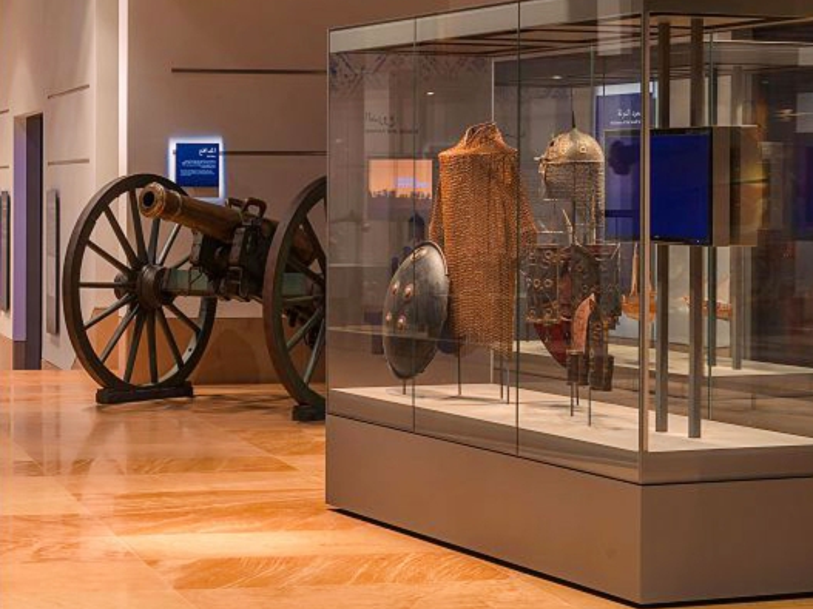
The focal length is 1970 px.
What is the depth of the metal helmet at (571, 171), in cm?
555.9
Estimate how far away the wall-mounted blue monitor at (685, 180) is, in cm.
533.6
